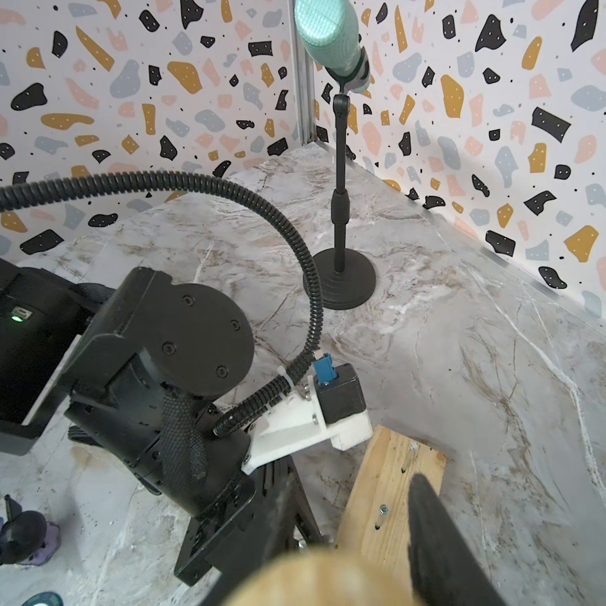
Measured at the fingertips, my distance to the wood block @ (375, 535) is 9.9 inches.
